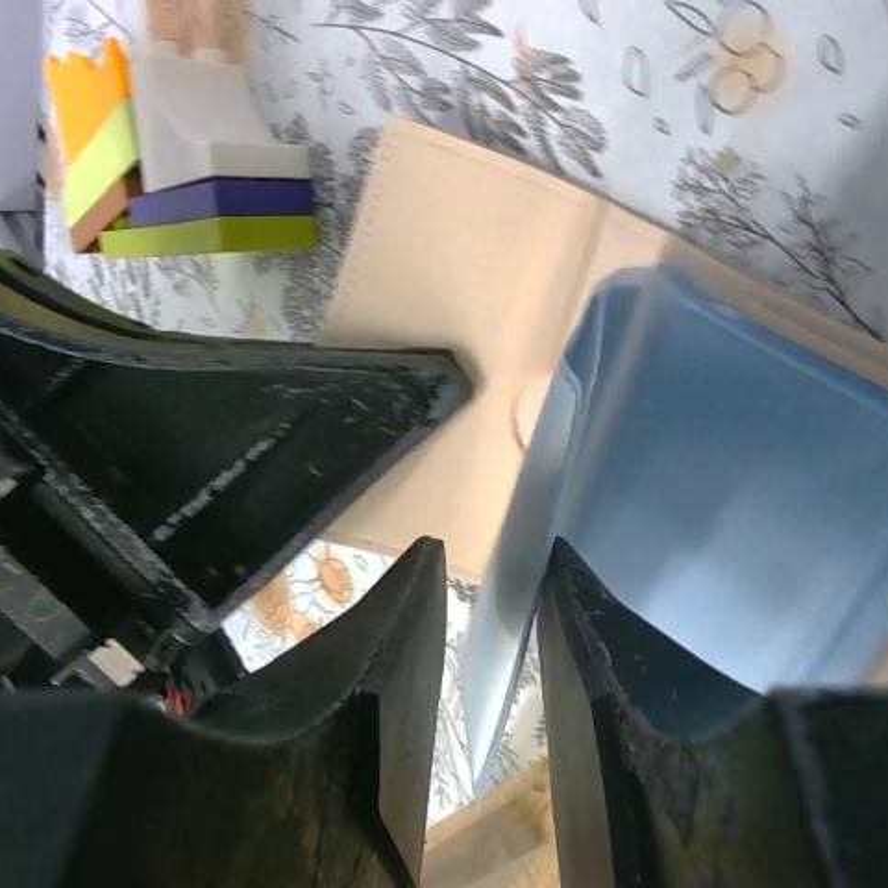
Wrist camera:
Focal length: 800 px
How far back from the lens is the tan wallet at (483, 250)?

0.184 m

Are you pointing at the tan wallet at (483, 250) closely enough that the miss is under 0.03 m?

Yes

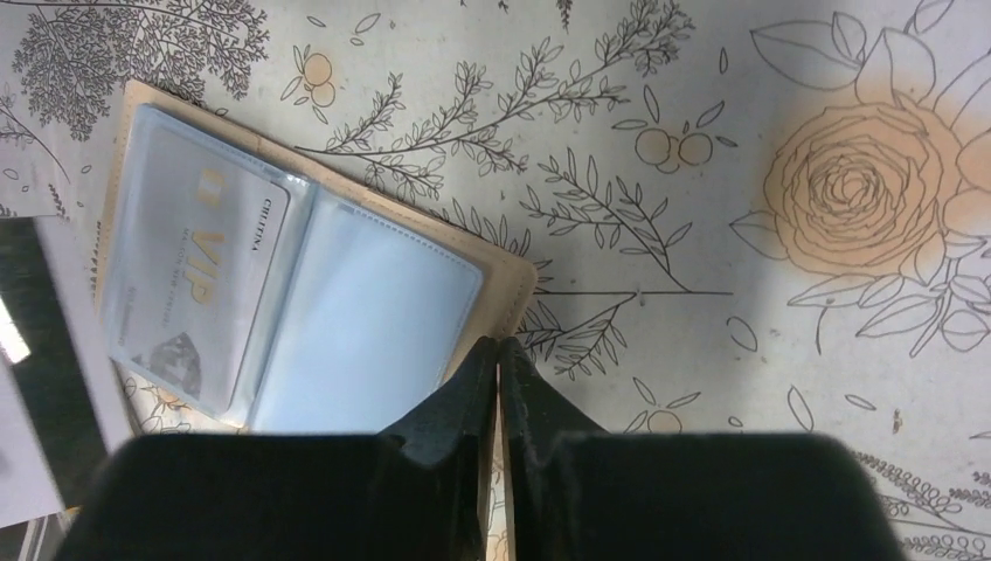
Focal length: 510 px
How far back from the lens is the silver VIP card at (201, 209)?

0.180 m

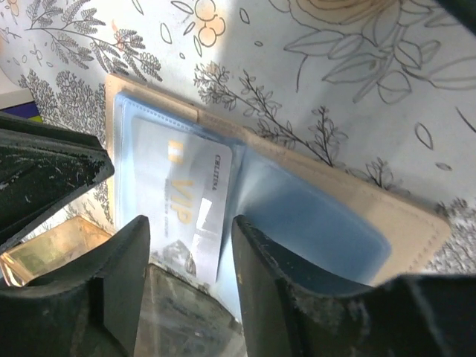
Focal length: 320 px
How far back from the lens is the beige wallet at (415, 230)?

0.111 m

